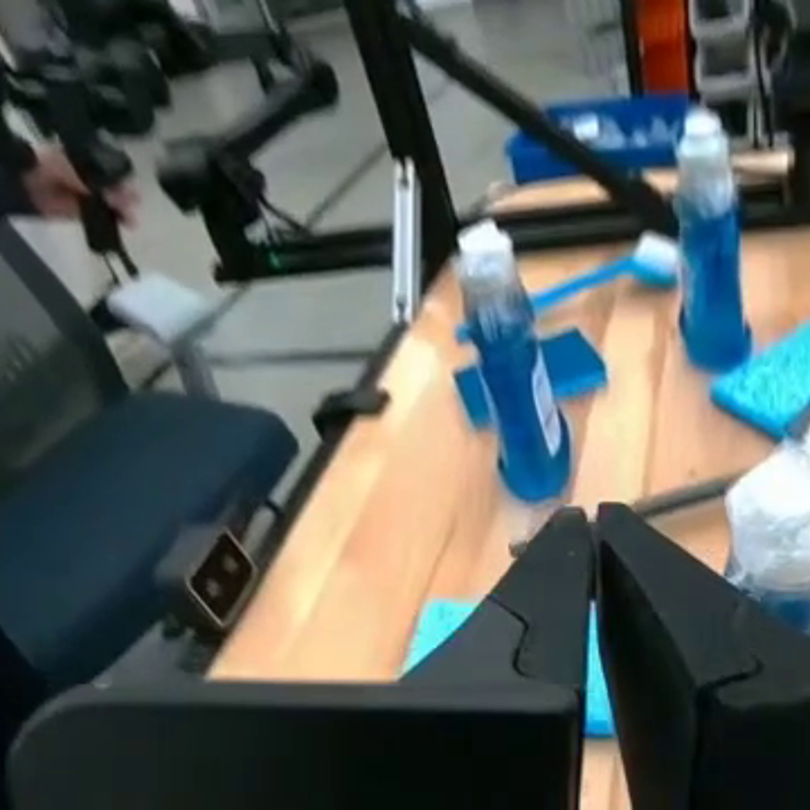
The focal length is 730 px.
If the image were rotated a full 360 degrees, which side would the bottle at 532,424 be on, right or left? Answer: right
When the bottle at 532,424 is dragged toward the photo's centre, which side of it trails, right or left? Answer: right
